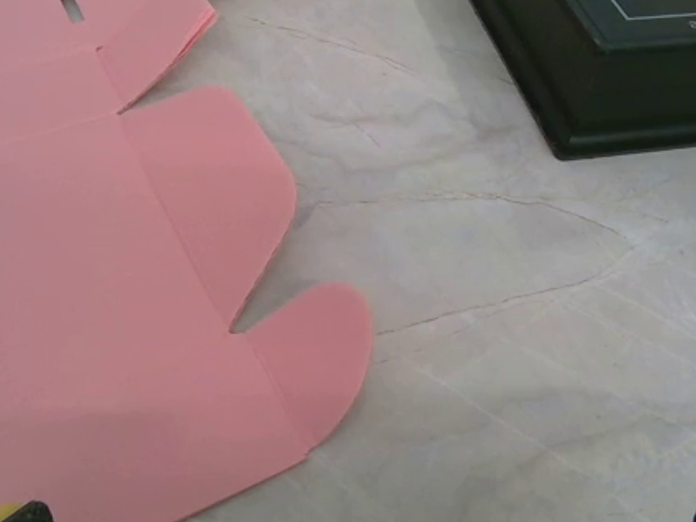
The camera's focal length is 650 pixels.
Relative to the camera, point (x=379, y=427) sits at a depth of 16 cm.
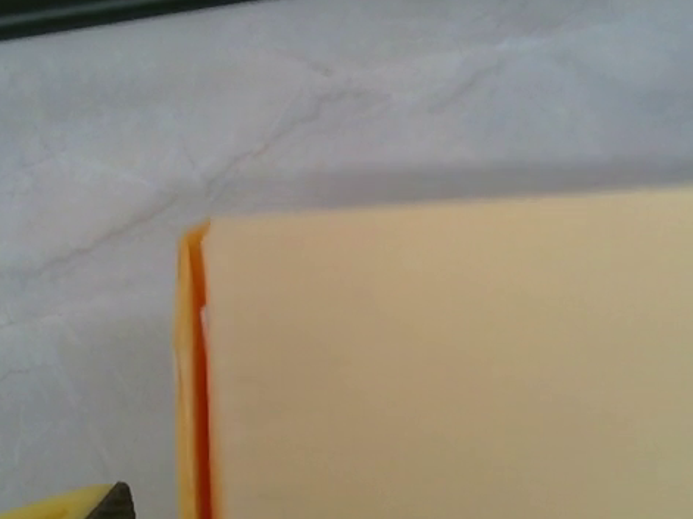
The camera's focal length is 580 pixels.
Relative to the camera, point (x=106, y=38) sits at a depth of 21 cm.
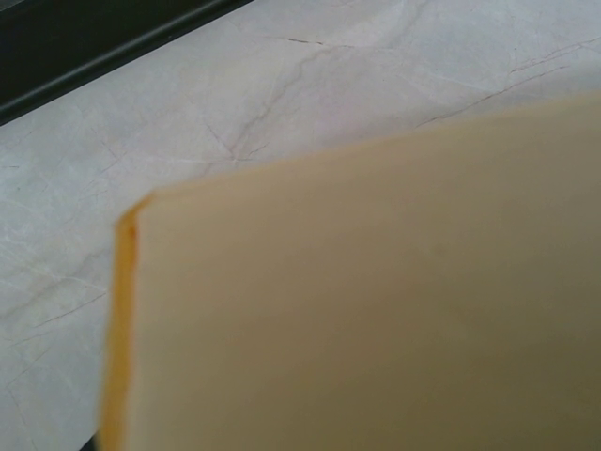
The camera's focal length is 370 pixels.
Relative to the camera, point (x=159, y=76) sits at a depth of 18 cm.
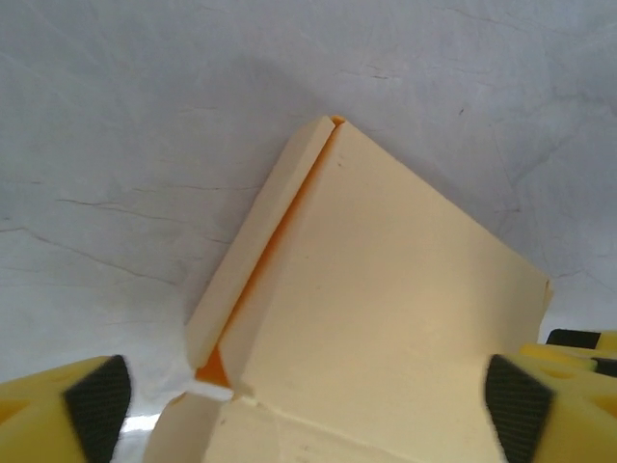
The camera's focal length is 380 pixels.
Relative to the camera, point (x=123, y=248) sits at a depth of 15 cm.
